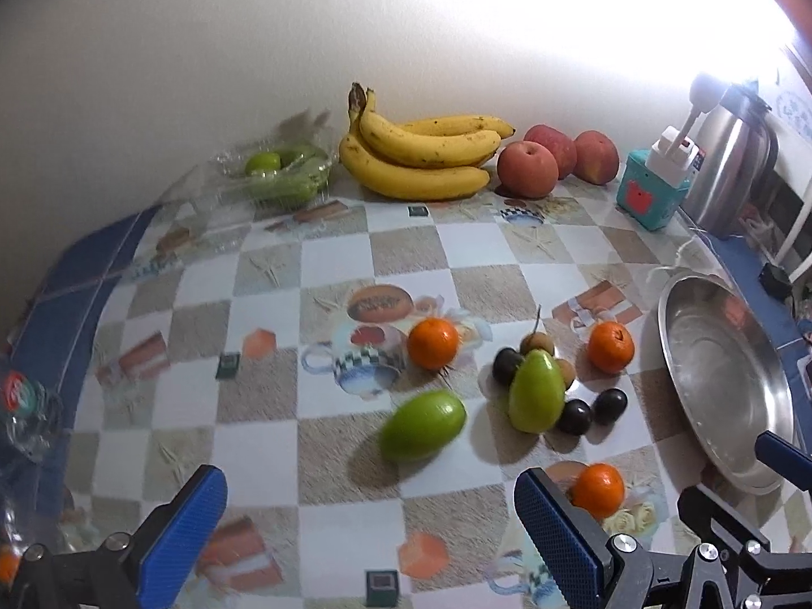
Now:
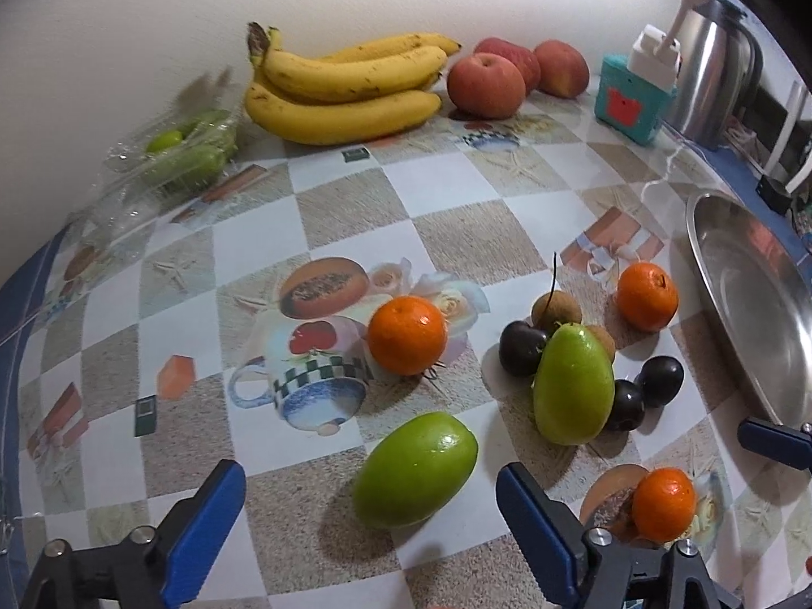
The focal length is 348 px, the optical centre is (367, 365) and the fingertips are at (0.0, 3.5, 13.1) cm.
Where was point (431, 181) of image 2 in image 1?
[469, 242]
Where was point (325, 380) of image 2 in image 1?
[373, 365]
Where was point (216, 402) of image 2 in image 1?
[289, 366]
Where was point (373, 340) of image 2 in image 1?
[410, 342]
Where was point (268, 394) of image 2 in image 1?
[330, 367]
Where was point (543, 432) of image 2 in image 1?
[513, 422]
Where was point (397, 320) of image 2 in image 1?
[428, 330]
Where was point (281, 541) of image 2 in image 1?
[318, 466]
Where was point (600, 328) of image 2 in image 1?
[569, 363]
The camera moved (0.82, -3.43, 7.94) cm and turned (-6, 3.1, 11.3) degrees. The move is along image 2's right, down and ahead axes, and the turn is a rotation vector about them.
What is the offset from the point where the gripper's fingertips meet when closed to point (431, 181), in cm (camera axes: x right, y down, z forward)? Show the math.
Match in image 1: (469, 242)
Lens distortion: too large to triangulate
Depth ≈ 21.7 cm
Right of the camera ≈ 4.5 cm
Down from the camera ≈ -13.0 cm
From the fingertips = (right, down, depth) − fingertips = (4.5, -13.0, 21.7) − (0.0, 3.5, 13.1) = (4.5, -16.5, 8.6) cm
Would the fingertips close on that exact spot? no
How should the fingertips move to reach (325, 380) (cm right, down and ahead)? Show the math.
Match in image 1: (373, 365)
Lens distortion: small
Without the rotation = (373, 365) rotated by (6, -3.1, -11.3) degrees = (351, 329)
Shift in y = 329 − 380 = -51 px
Pixels from centre = 329 − 365 = -36 px
Depth = (focal length × move down − pixels from centre × move ahead) ÷ shift = (348 × (-3.43) − (-36) × 7.94) ÷ (-51) = (-1193.64 − (-285.84)) ÷ (-51) = -907.8 ÷ (-51) = 17.8 cm
Right of the camera = (x − centre x) × depth ÷ focal length = (325 − 367) × 17.8 ÷ 348 = -2.1 cm
Down from the camera = (y − centre y) × depth ÷ focal length = (380 − 365) × 17.8 ÷ 348 = 0.8 cm
From the fingertips = (right, down, depth) − fingertips = (-2.1, 0.8, 17.8) − (0.0, 3.5, 13.1) = (-2.1, -2.7, 4.7) cm
Would the fingertips close on that exact spot? no
